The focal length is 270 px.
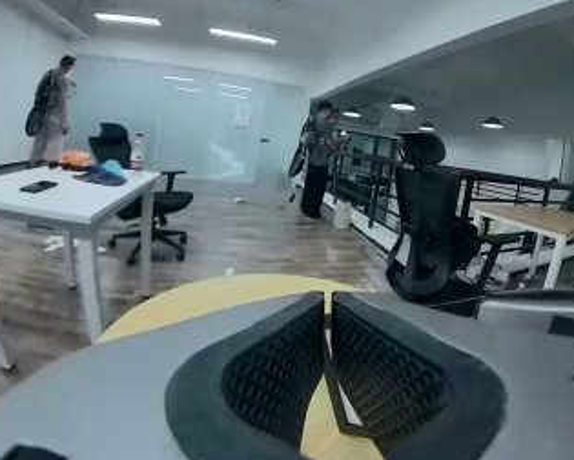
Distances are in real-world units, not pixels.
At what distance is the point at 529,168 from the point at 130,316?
26.288 feet

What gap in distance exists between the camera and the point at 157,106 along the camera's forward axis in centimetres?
505.6

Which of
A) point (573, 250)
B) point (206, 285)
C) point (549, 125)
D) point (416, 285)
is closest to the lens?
point (206, 285)

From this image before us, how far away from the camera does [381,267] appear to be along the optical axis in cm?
250.1

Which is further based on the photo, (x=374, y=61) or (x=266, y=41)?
(x=266, y=41)

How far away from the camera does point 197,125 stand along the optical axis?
529.2 cm

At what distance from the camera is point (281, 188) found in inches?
232.92

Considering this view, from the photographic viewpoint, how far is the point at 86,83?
4636 millimetres

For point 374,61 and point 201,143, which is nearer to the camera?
point 374,61

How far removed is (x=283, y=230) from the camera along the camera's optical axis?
328.7cm

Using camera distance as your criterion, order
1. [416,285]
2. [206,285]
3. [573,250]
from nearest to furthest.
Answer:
[206,285] → [416,285] → [573,250]

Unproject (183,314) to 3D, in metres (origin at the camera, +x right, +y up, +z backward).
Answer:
(-0.195, -0.164, -0.527)

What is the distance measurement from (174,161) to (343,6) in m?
4.447

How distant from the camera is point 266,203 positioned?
4.465 m

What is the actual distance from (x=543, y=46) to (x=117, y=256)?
6.729m

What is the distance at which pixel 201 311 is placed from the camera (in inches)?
21.62

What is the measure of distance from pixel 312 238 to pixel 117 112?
479.3 cm

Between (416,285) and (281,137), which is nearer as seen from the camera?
(416,285)

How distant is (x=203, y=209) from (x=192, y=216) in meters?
0.412

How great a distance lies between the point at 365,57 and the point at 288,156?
291.4cm

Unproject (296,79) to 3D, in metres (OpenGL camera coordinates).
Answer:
(0.133, 3.248, -5.400)

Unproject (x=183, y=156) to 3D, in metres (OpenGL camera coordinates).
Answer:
(-2.144, 1.423, -5.395)

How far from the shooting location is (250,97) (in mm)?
5346
